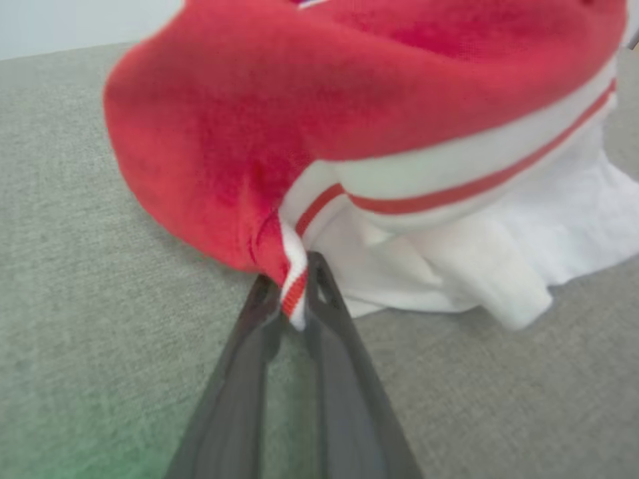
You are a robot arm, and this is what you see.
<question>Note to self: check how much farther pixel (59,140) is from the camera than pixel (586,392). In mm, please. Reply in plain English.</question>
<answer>Pixel (59,140) is 22 millimetres farther back.</answer>
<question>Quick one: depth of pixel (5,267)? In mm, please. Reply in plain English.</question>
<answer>Close to 83 millimetres.</answer>
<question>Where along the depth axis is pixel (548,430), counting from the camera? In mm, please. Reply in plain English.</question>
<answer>That's 90 millimetres.</answer>
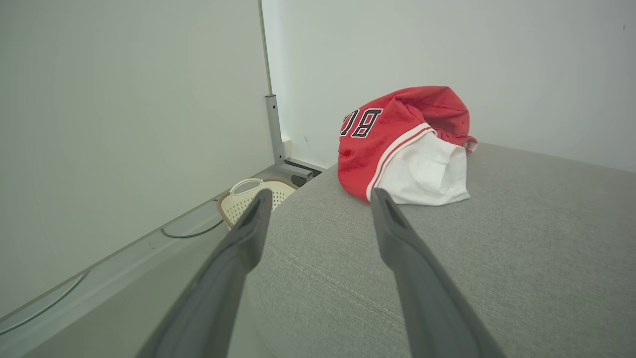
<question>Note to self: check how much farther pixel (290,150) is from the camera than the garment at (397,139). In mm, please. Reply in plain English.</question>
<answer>Pixel (290,150) is 787 millimetres farther back.</answer>
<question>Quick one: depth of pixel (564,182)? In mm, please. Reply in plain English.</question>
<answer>Close to 339 millimetres.</answer>
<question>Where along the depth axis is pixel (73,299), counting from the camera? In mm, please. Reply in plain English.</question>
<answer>That's 629 millimetres.</answer>
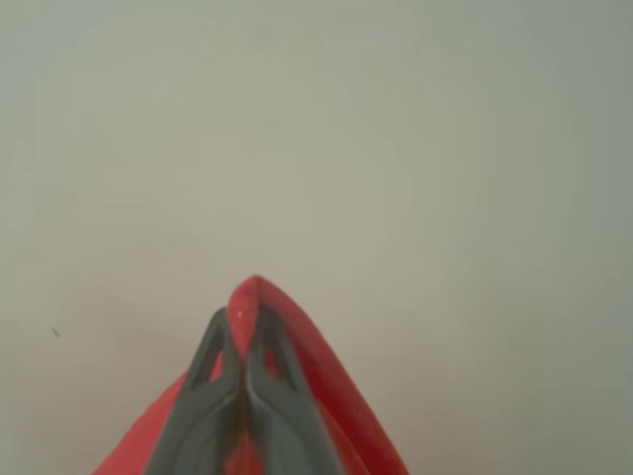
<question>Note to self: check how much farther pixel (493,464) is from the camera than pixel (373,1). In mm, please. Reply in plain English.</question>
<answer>Pixel (493,464) is 62 millimetres farther back.</answer>
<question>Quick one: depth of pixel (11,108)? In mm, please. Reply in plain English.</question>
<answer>Close to 402 millimetres.</answer>
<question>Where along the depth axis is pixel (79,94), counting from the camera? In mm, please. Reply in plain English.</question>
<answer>That's 379 millimetres.</answer>
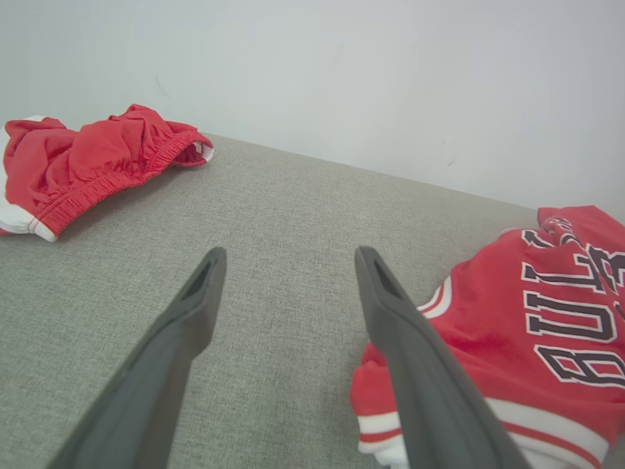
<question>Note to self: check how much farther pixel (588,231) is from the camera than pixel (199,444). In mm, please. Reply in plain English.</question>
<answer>Pixel (588,231) is 129 millimetres farther back.</answer>
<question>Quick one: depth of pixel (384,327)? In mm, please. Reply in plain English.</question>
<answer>Close to 84 millimetres.</answer>
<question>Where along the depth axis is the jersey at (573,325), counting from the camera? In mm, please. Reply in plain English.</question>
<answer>That's 215 millimetres.</answer>
